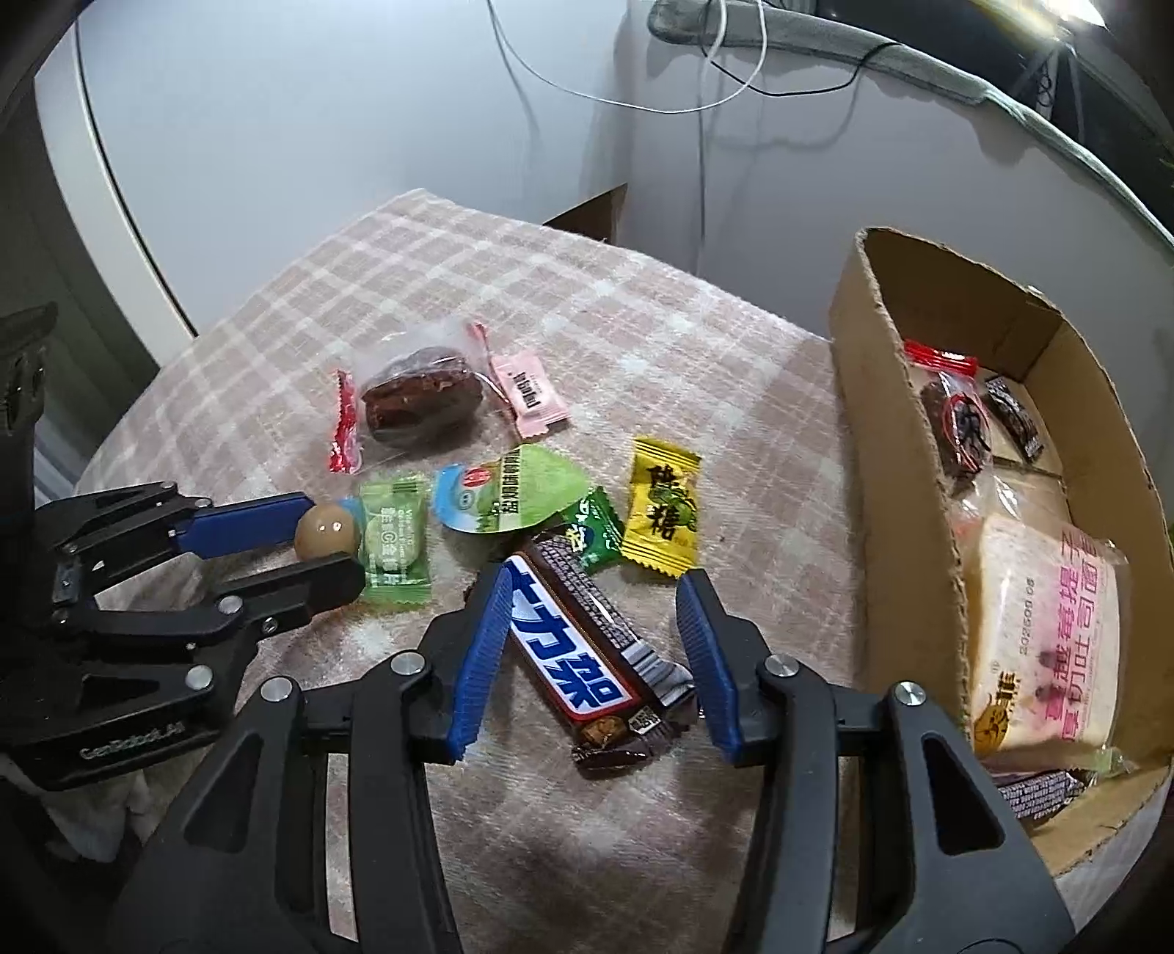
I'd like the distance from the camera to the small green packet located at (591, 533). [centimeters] 14.7 centimeters.
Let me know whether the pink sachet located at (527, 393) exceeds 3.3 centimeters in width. No.
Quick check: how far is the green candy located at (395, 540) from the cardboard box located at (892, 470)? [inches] 6.6 inches.
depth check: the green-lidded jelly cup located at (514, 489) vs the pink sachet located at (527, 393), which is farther The pink sachet.
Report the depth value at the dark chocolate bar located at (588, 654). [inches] 4.5 inches.
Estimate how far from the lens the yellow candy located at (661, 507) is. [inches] 5.8 inches.
